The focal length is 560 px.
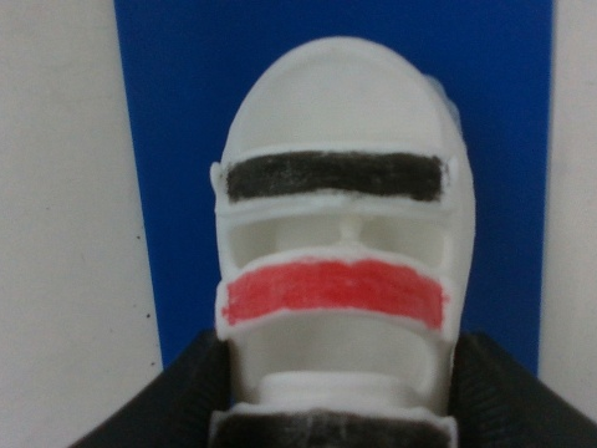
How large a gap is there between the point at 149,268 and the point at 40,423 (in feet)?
0.183

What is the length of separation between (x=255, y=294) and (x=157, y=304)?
6.0 centimetres

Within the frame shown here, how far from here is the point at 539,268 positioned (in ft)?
0.491

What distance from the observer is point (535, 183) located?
144 millimetres

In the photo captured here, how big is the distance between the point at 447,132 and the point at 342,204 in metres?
0.033

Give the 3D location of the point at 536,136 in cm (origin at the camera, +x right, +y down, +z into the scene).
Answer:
(6.0, -2.2, 14.1)

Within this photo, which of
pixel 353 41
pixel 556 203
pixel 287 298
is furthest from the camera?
pixel 556 203

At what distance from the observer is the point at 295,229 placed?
10.4 cm

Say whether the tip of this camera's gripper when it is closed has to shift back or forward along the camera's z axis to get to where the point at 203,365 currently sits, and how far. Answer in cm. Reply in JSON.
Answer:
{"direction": "back", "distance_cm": 2.0}

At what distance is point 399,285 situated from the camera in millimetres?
100

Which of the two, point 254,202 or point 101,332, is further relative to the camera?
point 101,332

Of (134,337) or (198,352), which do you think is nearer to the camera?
(198,352)

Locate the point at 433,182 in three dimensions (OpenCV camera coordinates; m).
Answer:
(0.025, -0.008, 0.103)

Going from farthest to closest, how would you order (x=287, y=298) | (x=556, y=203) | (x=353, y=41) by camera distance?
1. (x=556, y=203)
2. (x=353, y=41)
3. (x=287, y=298)

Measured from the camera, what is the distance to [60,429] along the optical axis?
159 mm

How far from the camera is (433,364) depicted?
0.102 m

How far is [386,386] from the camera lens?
9.5cm

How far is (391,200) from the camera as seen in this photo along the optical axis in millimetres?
102

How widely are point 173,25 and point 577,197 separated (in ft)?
0.363

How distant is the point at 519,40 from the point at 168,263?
0.105 metres

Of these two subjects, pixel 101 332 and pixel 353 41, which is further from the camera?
pixel 101 332

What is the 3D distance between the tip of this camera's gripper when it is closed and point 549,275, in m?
0.069

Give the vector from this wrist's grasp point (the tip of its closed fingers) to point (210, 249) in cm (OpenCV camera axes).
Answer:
(-3.2, -2.6, 3.1)

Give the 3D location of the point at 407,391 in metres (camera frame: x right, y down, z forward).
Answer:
(0.019, 0.029, 0.097)

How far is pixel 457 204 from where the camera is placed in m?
0.106

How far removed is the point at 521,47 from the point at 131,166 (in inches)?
4.01

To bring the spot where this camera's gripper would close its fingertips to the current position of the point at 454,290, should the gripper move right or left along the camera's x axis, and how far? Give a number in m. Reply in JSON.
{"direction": "right", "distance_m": 0.024}
